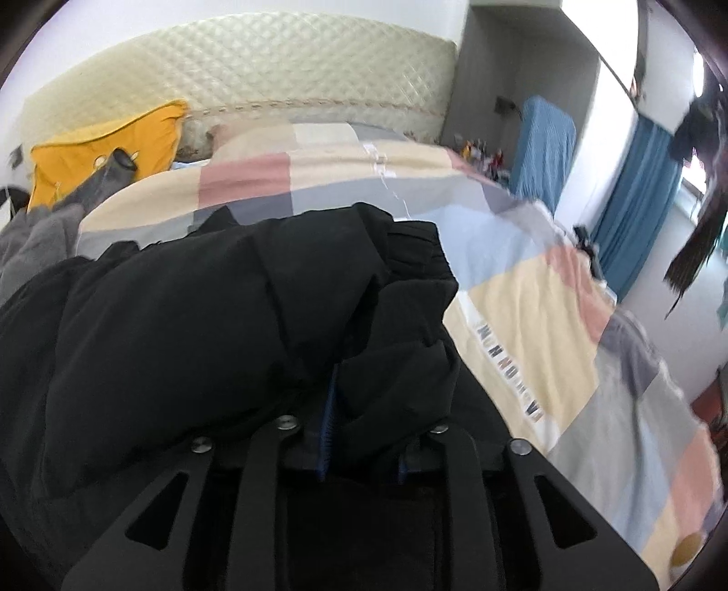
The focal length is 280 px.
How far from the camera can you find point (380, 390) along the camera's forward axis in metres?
0.09

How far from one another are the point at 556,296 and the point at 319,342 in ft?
1.45

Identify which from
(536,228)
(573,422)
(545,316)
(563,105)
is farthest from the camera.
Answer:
(563,105)

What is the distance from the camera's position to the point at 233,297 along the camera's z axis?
0.289 ft

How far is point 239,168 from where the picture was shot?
474mm

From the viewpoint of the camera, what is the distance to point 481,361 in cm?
29.2

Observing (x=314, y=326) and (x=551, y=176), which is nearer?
(x=314, y=326)

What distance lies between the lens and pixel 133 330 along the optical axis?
72 mm

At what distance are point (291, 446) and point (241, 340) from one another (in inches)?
1.50

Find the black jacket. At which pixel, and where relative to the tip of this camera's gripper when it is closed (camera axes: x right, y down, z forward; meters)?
[227, 318], offset (-0.044, -0.029, -0.045)

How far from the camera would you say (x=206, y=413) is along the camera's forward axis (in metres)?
0.08

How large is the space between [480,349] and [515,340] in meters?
0.06

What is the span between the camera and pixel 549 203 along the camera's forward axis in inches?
34.84

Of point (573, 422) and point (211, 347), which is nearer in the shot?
point (211, 347)

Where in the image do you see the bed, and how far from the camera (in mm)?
[523, 309], 357 mm

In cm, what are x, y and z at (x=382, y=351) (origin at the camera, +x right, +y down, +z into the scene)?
(0.7, 1.7, 9.5)

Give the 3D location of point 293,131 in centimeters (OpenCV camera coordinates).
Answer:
(-17.9, -44.7, 62.8)

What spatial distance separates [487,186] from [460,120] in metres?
0.61

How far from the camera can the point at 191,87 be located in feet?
1.82
